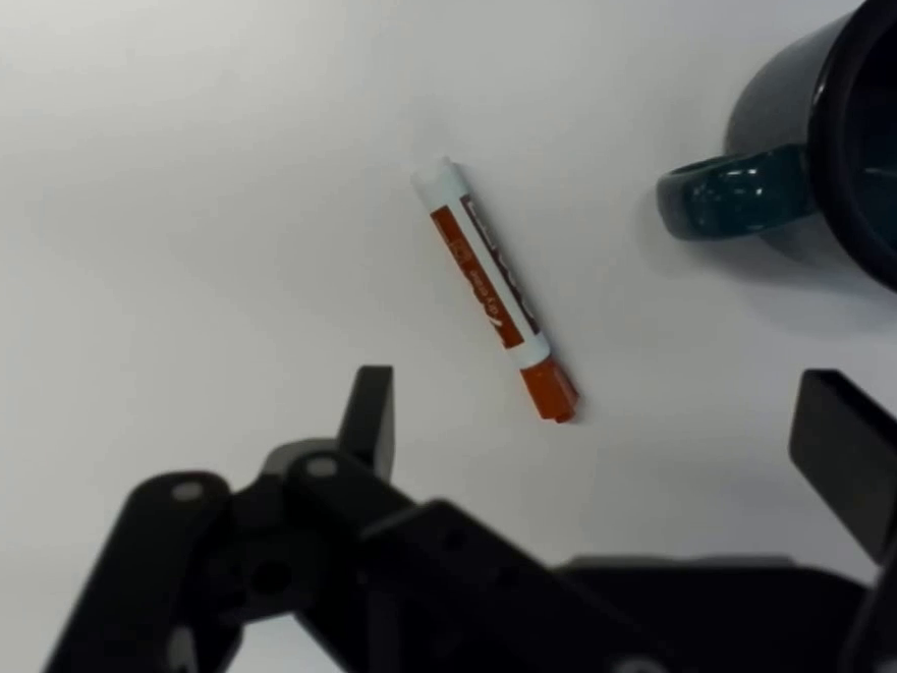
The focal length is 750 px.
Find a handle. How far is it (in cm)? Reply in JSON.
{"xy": [733, 195], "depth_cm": 23.8}
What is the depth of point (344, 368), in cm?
33.0
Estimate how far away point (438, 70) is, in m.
0.308
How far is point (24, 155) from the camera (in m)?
0.320
